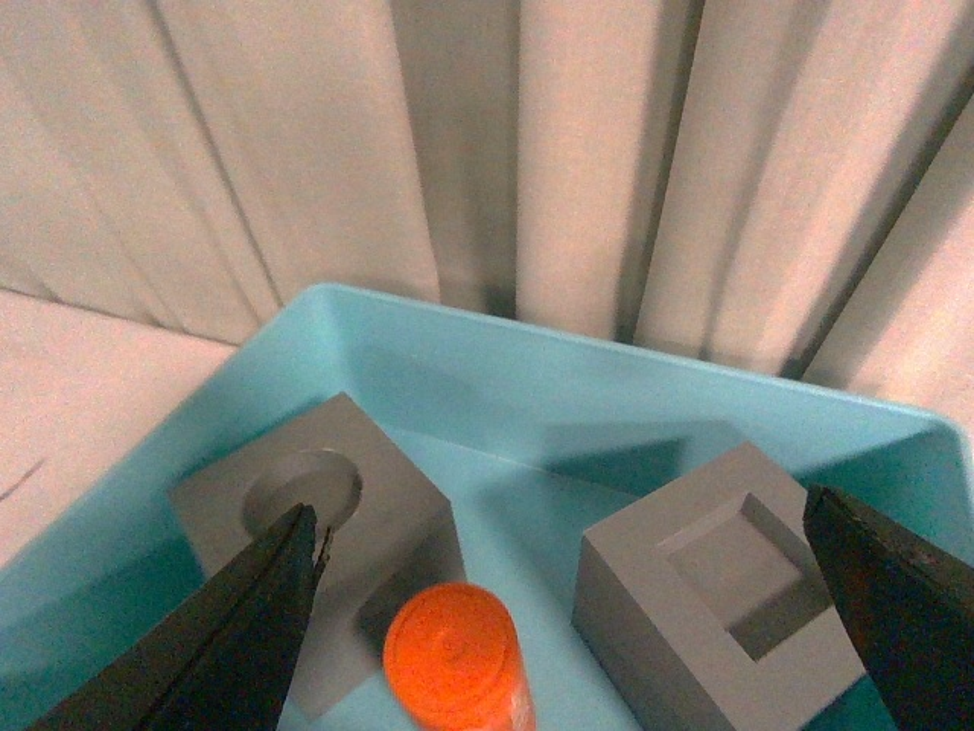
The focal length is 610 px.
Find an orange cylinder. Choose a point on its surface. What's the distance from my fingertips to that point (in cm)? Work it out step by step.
Where the fingertips would meet: at (536, 509), depth ≈ 10.0 cm
Orange cylinder: at (452, 655), depth ≈ 20.6 cm
Ahead = object depth - fingertip depth = 20.6 - 10.0 = 10.6 cm
Right of the fingertips ≈ -2.0 cm
Down from the fingertips ≈ 7.4 cm
Distance = √(ahead² + right² + down²) = √(10.6² + (-2.0)² + 7.4²) = 13.1 cm
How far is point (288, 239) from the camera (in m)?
0.349
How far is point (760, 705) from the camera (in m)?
0.190
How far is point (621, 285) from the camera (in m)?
0.305
